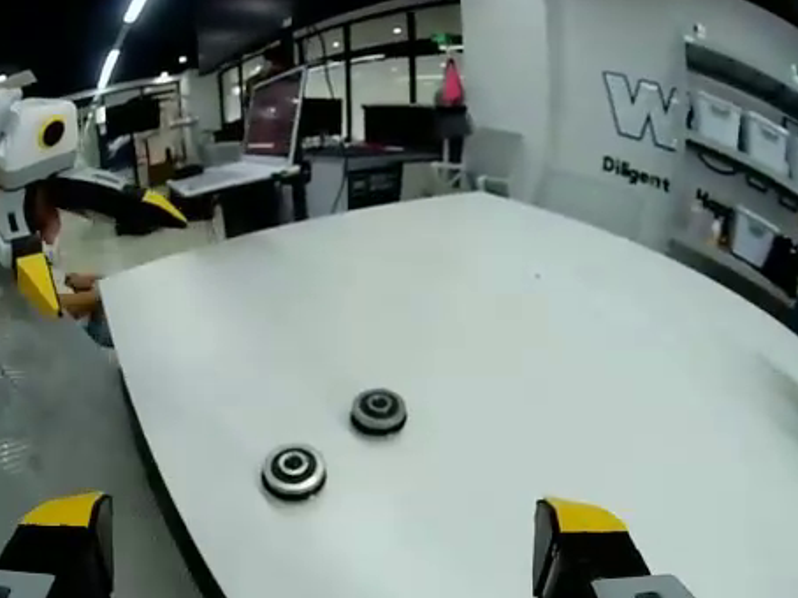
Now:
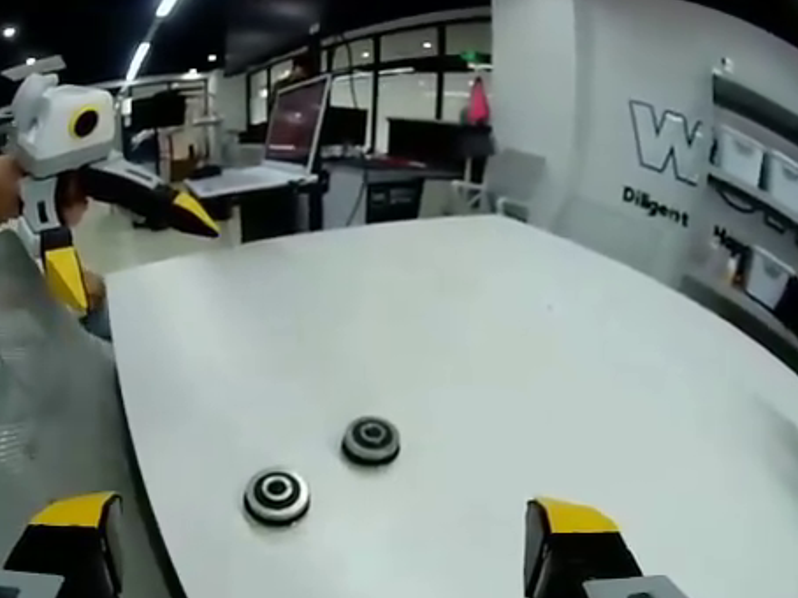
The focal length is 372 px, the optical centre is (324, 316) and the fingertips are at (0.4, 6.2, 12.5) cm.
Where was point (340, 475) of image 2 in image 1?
[351, 447]
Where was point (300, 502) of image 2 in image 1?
[316, 476]
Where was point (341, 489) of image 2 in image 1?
[354, 461]
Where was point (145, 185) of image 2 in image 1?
[113, 188]
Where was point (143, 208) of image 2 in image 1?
[113, 210]
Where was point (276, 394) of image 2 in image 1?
[280, 376]
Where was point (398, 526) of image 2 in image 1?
[412, 492]
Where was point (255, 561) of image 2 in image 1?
[277, 536]
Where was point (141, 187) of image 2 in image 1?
[109, 190]
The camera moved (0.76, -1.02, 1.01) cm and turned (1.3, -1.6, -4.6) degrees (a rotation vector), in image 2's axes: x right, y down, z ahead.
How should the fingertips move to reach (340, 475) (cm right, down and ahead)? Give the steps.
Same point in image 1: (351, 447)
Lens distortion: too large to triangulate
Depth by eye ~ 25.4 cm
Right of the camera ~ 1.1 cm
Down from the camera ~ 11.6 cm
Offset = (right, down, depth) - fingertips = (1.1, 11.6, 25.4) - (0.4, 6.2, 12.5) = (0.7, 5.4, 12.9) cm
Between the fingers? no
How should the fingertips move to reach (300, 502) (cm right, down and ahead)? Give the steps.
Same point in image 1: (316, 476)
Lens distortion: too large to triangulate
Depth by eye ~ 21.5 cm
Right of the camera ~ -1.6 cm
Down from the camera ~ 11.8 cm
Offset = (right, down, depth) - fingertips = (-1.6, 11.8, 21.5) - (0.4, 6.2, 12.5) = (-2.0, 5.6, 9.0) cm
Between the fingers? no
